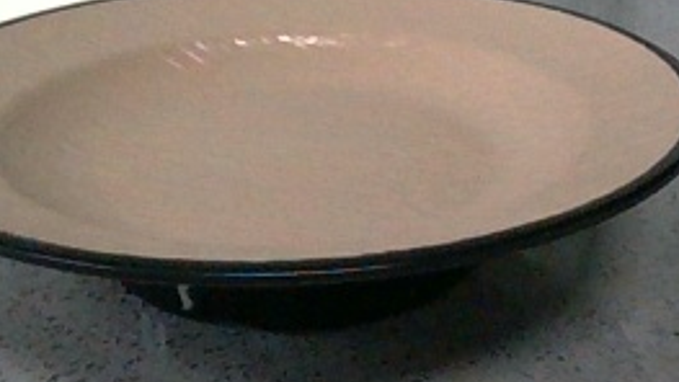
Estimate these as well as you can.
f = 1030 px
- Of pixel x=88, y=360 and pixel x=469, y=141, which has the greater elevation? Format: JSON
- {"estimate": "pixel x=469, y=141"}
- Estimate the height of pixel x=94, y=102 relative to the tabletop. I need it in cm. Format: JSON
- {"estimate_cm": 2.9}
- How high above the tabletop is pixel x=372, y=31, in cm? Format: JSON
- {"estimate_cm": 4.0}
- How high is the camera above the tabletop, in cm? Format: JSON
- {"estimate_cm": 13.8}
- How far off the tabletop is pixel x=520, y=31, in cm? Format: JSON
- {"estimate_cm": 4.6}
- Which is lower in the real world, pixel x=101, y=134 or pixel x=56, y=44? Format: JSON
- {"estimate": "pixel x=101, y=134"}
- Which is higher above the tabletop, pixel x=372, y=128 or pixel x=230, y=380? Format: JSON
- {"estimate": "pixel x=372, y=128"}
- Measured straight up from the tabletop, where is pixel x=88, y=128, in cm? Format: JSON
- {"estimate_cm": 2.5}
